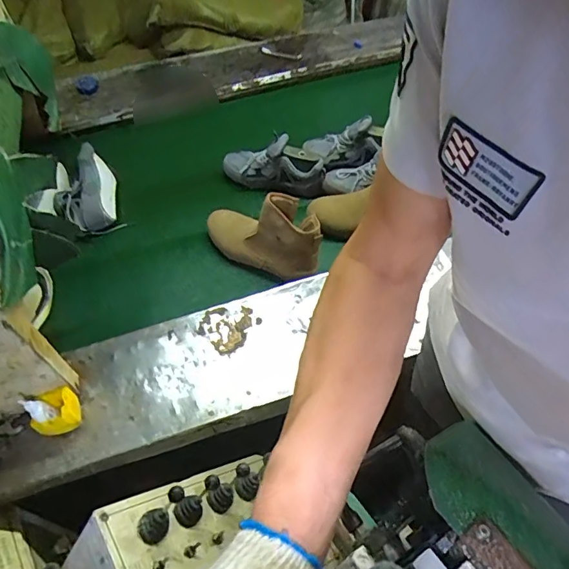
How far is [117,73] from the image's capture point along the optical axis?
4.626ft

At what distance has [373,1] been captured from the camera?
230.6 cm

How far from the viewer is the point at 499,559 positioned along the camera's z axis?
1.242 feet

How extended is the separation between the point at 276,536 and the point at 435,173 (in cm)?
26.5

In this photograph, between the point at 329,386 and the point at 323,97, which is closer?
the point at 329,386

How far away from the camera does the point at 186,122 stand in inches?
54.64

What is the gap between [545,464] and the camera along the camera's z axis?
0.472m

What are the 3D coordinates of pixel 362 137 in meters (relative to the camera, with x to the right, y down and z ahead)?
(0.190, -0.361, 1.142)

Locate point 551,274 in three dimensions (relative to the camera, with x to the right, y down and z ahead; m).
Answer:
(0.149, -0.006, 0.261)

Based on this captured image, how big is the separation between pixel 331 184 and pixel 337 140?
0.410ft

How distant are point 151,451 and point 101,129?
3.178 feet

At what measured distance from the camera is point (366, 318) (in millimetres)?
395

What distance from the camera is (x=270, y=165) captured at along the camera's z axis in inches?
44.70

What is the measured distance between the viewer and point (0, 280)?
0.638 meters

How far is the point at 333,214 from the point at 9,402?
2.368 feet

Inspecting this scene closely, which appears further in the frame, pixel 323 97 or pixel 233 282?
pixel 323 97

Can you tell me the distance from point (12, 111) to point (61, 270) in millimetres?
327

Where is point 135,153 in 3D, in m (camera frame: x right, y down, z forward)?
(-0.449, -0.394, 1.402)

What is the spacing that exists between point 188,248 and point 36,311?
350mm

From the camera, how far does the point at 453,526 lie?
40.2 cm

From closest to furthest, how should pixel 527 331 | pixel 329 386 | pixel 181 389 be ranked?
pixel 527 331, pixel 329 386, pixel 181 389

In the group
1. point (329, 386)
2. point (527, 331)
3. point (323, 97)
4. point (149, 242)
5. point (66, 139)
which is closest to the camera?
point (527, 331)
